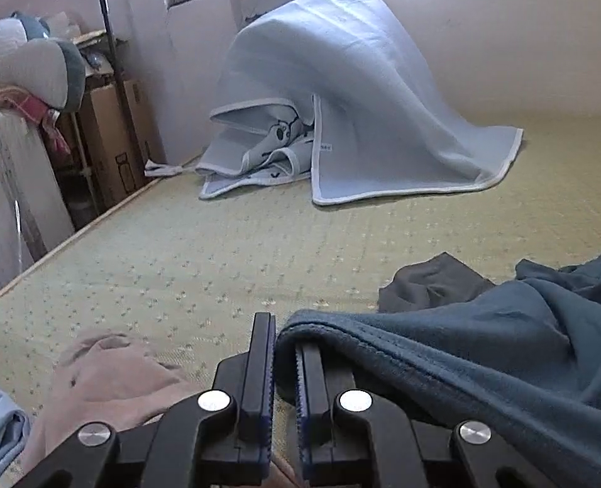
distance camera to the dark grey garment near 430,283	16 inches
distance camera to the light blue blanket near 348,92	30 inches
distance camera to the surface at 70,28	45 inches
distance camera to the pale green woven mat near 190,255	23 inches
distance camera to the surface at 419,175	26 inches
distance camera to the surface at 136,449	3 inches
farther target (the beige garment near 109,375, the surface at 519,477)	The beige garment near 109,375
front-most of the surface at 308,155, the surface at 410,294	The surface at 410,294
